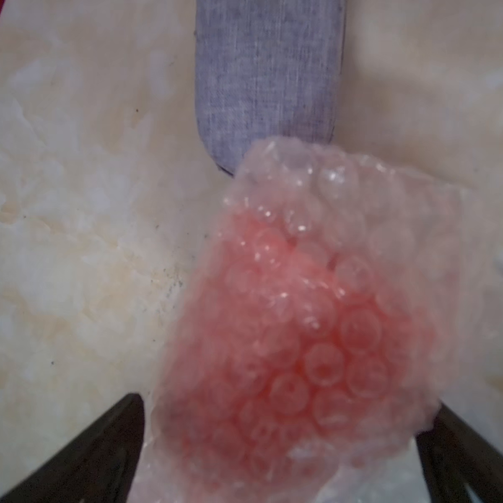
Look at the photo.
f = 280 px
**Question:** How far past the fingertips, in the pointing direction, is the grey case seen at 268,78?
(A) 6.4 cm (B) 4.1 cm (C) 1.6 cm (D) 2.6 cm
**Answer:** (A)

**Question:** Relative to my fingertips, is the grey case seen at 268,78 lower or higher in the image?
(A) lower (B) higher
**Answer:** (B)

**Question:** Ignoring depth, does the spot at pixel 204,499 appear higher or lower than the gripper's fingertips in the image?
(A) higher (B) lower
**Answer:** (B)

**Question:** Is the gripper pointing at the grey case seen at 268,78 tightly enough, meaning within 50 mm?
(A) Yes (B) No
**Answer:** (B)

